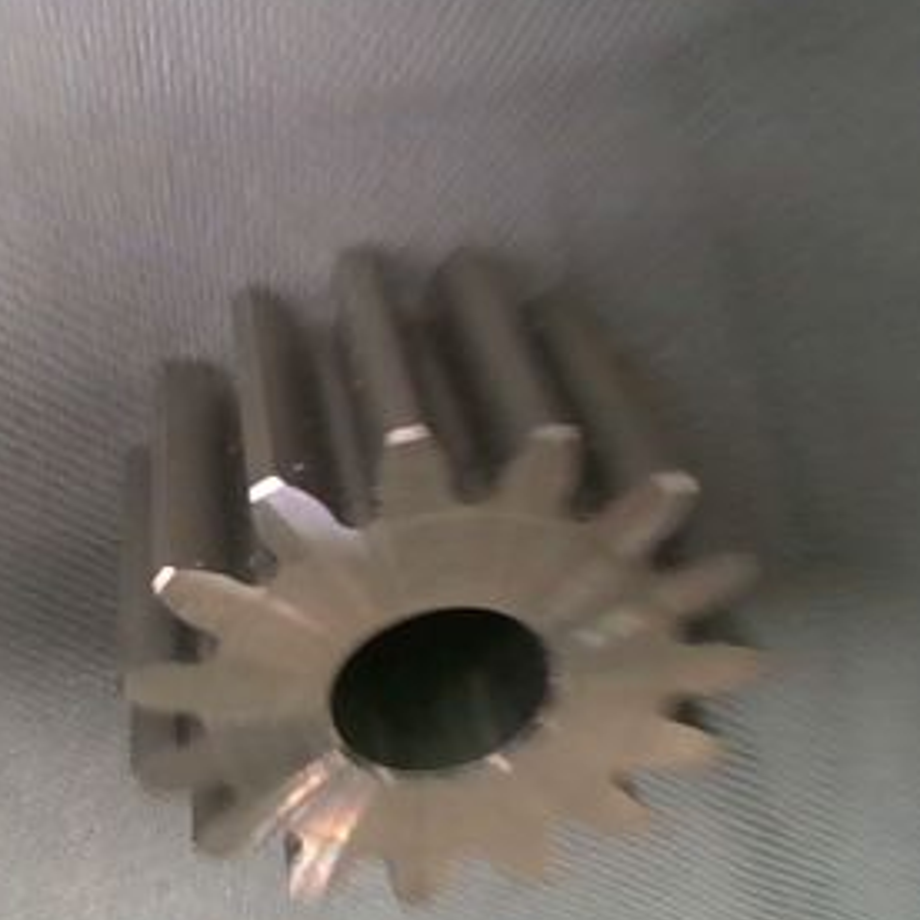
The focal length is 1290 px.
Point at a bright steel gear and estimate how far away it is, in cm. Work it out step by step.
Pixel: (421, 678)
Opposite edges: (125, 578), (748, 578)
Span in the image = 748 - 125 = 623 px
True span ~ 4.2 cm
Depth = focal length * true span / span in the image = 1290 * 4.2 / 623 = 8.7 cm
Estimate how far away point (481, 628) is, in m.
0.093
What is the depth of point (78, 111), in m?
0.089
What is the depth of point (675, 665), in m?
0.087
